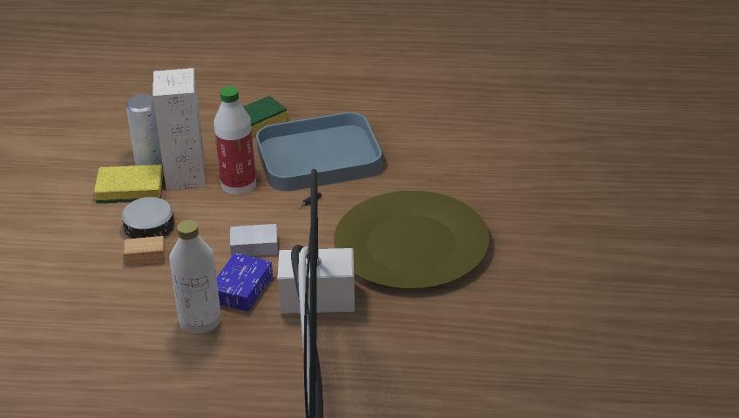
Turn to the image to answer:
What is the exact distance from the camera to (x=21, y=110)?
2596mm

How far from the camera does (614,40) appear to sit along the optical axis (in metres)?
2.74

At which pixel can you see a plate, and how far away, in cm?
[412, 239], 225.3 cm

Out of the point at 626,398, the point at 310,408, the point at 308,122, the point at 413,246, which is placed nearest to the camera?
the point at 310,408

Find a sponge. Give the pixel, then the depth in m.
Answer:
(265, 113), 2.509 m

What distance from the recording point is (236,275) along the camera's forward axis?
215.2 centimetres

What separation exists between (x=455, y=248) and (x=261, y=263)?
31.5 centimetres

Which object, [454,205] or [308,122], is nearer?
[454,205]

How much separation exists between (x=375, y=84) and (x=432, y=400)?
0.84m

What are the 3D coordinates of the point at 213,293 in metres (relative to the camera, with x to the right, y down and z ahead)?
(-0.235, 0.127, 2.063)

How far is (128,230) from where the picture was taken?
2.27m

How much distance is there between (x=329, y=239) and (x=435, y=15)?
0.76 m

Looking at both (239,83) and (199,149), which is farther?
(239,83)

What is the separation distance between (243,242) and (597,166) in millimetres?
642

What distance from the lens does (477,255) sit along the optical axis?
219.8cm

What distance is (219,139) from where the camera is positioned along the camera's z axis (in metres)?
2.31

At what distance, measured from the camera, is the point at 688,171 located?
238.6cm

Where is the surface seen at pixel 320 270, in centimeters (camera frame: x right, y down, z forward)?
(-7.5, 9.3, 208.8)

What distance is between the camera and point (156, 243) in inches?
87.57
